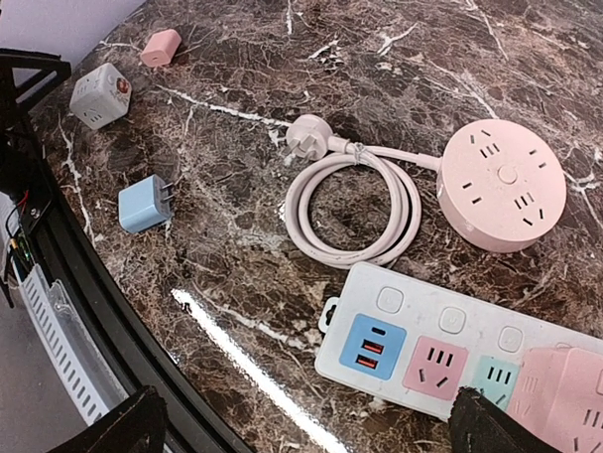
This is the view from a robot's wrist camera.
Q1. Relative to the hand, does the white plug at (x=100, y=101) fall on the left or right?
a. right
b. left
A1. b. left

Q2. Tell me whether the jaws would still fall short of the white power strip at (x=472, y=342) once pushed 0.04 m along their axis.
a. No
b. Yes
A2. b. Yes

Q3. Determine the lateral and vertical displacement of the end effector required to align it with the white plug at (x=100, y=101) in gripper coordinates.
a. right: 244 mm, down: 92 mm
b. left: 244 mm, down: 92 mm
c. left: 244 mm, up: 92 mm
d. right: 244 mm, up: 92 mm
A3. c. left: 244 mm, up: 92 mm

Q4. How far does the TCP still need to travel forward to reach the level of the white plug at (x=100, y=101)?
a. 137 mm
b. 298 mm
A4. b. 298 mm

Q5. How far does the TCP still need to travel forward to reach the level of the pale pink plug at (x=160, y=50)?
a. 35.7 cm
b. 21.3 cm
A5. a. 35.7 cm

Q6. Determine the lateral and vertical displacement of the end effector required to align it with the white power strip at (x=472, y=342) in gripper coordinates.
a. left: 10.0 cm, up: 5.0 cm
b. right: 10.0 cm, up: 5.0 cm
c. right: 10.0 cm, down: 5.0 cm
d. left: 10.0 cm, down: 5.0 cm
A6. c. right: 10.0 cm, down: 5.0 cm

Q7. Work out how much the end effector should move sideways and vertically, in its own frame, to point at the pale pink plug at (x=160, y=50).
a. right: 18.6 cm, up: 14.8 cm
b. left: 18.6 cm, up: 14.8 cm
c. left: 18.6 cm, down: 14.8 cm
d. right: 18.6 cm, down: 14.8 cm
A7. b. left: 18.6 cm, up: 14.8 cm

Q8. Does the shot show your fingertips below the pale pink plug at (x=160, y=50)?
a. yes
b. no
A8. a. yes

